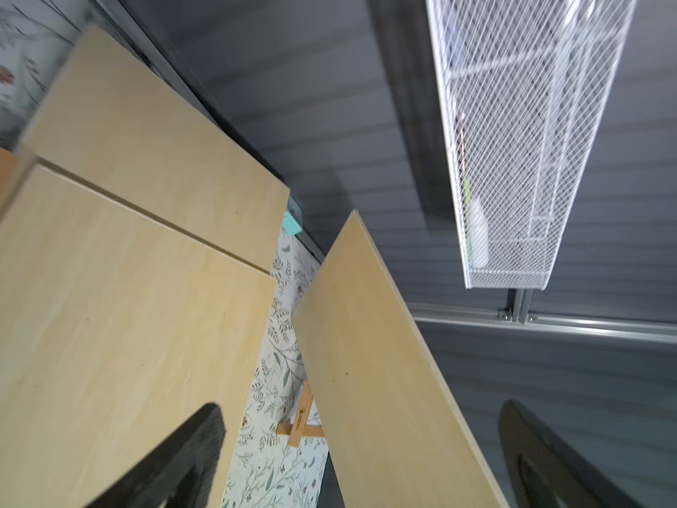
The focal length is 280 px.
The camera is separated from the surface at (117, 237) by 29.8 centimetres.
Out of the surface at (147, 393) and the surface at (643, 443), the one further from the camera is the surface at (643, 443).
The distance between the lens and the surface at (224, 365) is 39.3 centimetres.
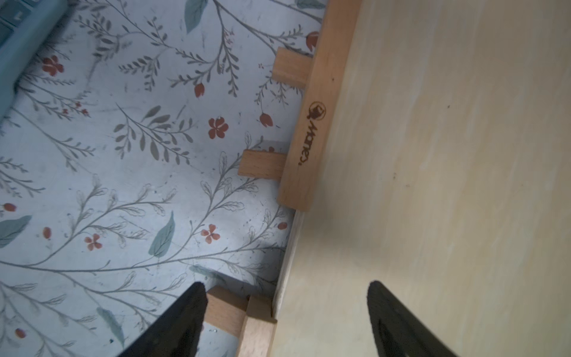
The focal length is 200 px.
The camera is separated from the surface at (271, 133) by 16.3 centimetres.
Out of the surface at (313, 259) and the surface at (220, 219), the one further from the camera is the surface at (220, 219).
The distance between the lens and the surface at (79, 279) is 15.1 centimetres.
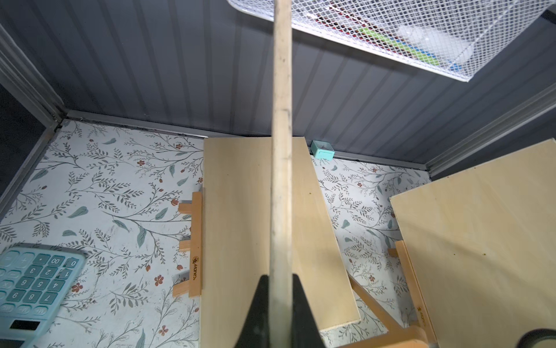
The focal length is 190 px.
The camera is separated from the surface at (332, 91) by 47.5 centimetres.
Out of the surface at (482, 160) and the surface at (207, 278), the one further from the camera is the surface at (482, 160).
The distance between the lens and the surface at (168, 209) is 43.7 centimetres.
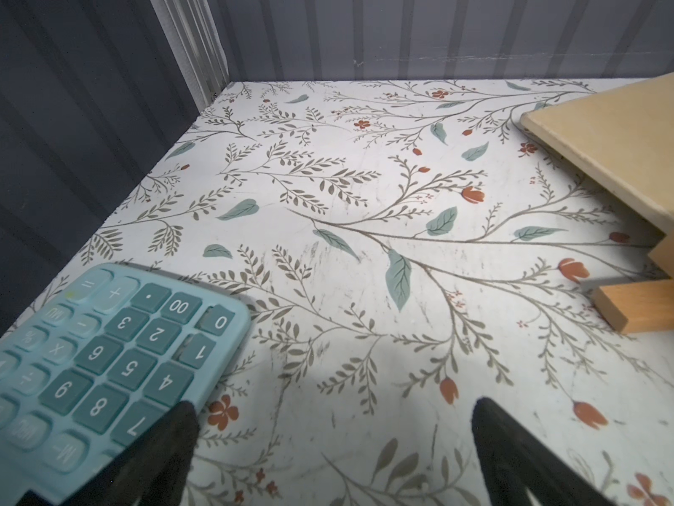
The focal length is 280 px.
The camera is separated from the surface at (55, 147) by 24.1 centimetres.
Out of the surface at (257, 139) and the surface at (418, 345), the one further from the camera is the surface at (257, 139).
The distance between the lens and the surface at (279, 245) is 19.5 centimetres.
